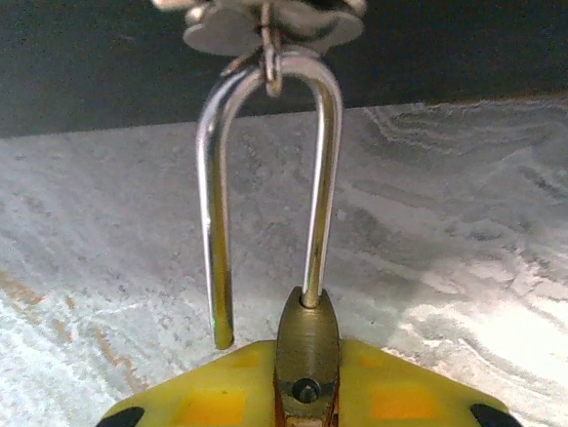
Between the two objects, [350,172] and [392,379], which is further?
[350,172]

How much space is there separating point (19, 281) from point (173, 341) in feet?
0.184

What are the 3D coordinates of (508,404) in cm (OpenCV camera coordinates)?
(5.5, 4.7, 9.7)

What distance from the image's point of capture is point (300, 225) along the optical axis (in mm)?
109

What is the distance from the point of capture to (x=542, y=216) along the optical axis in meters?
0.095

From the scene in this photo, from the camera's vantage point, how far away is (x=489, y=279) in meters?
0.098

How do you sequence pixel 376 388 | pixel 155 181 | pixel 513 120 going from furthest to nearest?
pixel 155 181, pixel 513 120, pixel 376 388

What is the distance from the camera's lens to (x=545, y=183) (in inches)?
3.75

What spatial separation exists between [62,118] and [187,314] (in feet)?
0.211

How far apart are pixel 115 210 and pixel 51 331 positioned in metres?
0.044

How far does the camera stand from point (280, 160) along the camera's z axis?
110 mm

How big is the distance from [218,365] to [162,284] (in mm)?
46

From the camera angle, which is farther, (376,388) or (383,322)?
(383,322)

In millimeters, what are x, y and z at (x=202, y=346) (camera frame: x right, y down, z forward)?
(-23, 38, 115)

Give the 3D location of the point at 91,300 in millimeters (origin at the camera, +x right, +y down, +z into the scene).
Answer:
(-59, 26, 123)

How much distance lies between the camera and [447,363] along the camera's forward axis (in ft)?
0.329

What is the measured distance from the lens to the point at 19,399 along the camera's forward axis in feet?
0.424

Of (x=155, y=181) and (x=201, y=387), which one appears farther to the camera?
(x=155, y=181)

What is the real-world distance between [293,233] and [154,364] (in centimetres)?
5.7

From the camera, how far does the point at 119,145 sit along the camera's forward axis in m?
0.121

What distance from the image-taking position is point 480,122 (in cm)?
9.9

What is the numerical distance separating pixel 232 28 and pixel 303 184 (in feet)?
0.190

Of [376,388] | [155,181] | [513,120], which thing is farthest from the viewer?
[155,181]
